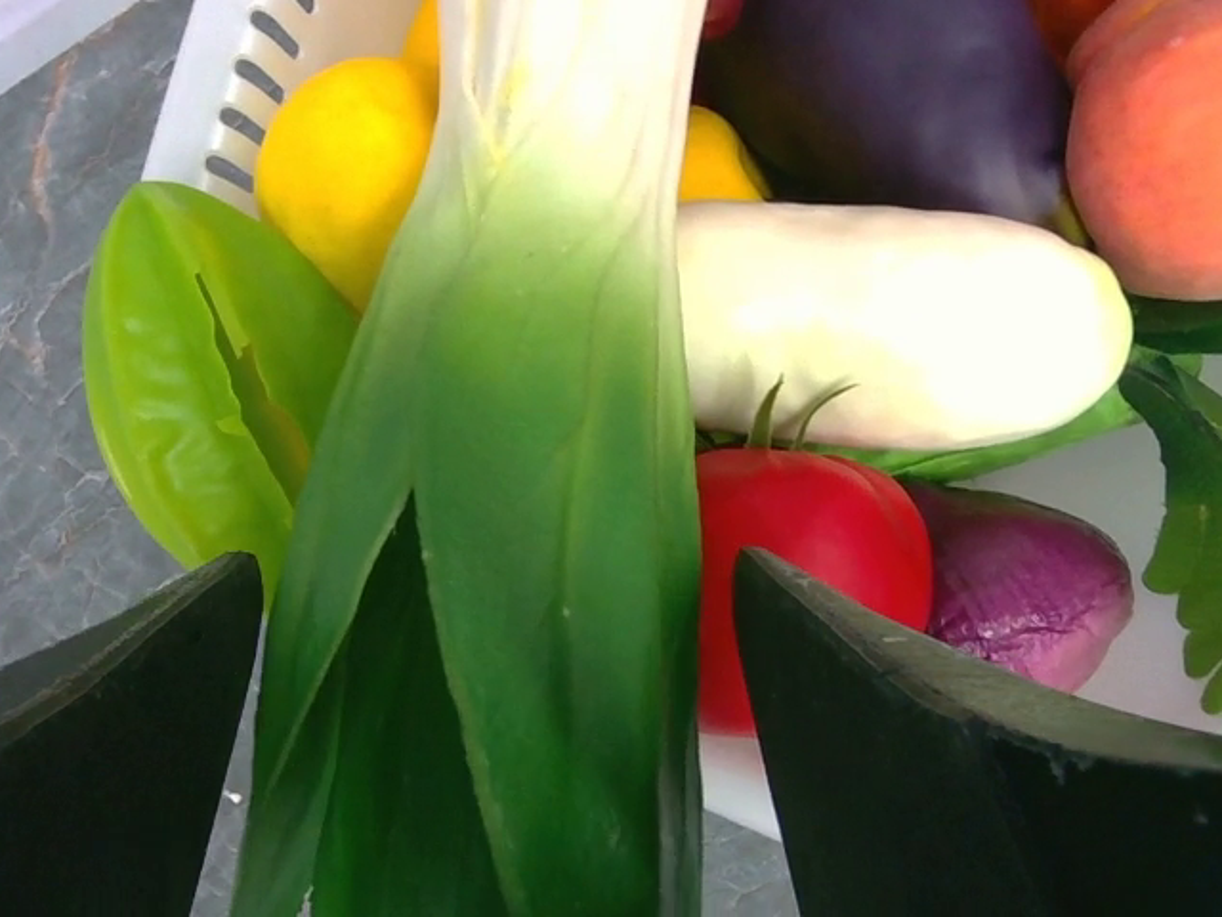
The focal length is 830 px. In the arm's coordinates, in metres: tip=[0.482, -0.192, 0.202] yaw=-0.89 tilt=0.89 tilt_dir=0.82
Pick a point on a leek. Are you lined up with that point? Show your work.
Leek: pixel (476, 734)
Spot straight below the gripper: (493, 564)
Gap right in the image ≈ 0.005 m, after correcting for the viewing angle (in raw pixels, the point is left of the landing spot)
Gap up in the image ≈ -0.016 m
Image right, in the arm's axes = (cos(yaw), sin(yaw)) = (cos(-0.89), sin(-0.89)) = (0.629, -0.777)
Image up, in the arm's axes = (-sin(yaw), cos(yaw)) = (0.777, 0.629)
Move = gap right * image right + gap up * image up = 0.005 * (0.629, -0.777) + (-0.016) * (0.777, 0.629) = (-0.009, -0.014) m
New position = tip + move = (0.482, -0.192) + (-0.009, -0.014) = (0.473, -0.206) m
Length of the move = sqrt((-0.009)^2 + (-0.014)^2) = 0.017 m
Lined up (within 0.02 m)? 0.017 < 0.02, so yes
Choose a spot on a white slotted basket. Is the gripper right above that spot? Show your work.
White slotted basket: pixel (256, 42)
Spot straight below the gripper: (493, 564)
Gap right in the image ≈ -0.063 m
Gap up in the image ≈ 0.117 m
Image right, in the arm's axes = (cos(yaw), sin(yaw)) = (cos(-0.89), sin(-0.89)) = (0.629, -0.777)
Image up, in the arm's axes = (-sin(yaw), cos(yaw)) = (0.777, 0.629)
Move = gap right * image right + gap up * image up = -0.063 * (0.629, -0.777) + 0.117 * (0.777, 0.629) = (0.051, 0.123) m
New position = tip + move = (0.482, -0.192) + (0.051, 0.123) = (0.533, -0.069) m
Length of the move = sqrt(0.051^2 + 0.123^2) = 0.133 m
Lined up (within 0.02 m)? 0.133 >= 0.02, so no
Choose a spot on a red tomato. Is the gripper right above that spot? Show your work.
Red tomato: pixel (802, 505)
Spot straight below the gripper: (493, 564)
Gap right in the image ≈ 0.058 m
Gap up in the image ≈ 0.010 m
Image right, in the arm's axes = (cos(yaw), sin(yaw)) = (cos(-0.89), sin(-0.89)) = (0.629, -0.777)
Image up, in the arm's axes = (-sin(yaw), cos(yaw)) = (0.777, 0.629)
Move = gap right * image right + gap up * image up = 0.058 * (0.629, -0.777) + 0.010 * (0.777, 0.629) = (0.044, -0.039) m
New position = tip + move = (0.482, -0.192) + (0.044, -0.039) = (0.526, -0.231) m
Length of the move = sqrt(0.044^2 + (-0.039)^2) = 0.059 m
Lined up (within 0.02 m)? 0.059 >= 0.02, so no
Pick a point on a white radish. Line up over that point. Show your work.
White radish: pixel (948, 310)
Spot straight below the gripper: (493, 564)
Gap right in the image ≈ 0.091 m
Gap up in the image ≈ 0.050 m
Image right, in the arm's axes = (cos(yaw), sin(yaw)) = (cos(-0.89), sin(-0.89)) = (0.629, -0.777)
Image up, in the arm's axes = (-sin(yaw), cos(yaw)) = (0.777, 0.629)
Move = gap right * image right + gap up * image up = 0.091 * (0.629, -0.777) + 0.050 * (0.777, 0.629) = (0.096, -0.039) m
New position = tip + move = (0.482, -0.192) + (0.096, -0.039) = (0.578, -0.231) m
Length of the move = sqrt(0.096^2 + (-0.039)^2) = 0.104 m
Lined up before the move (within 0.02 m)? 0.104 >= 0.02, so no
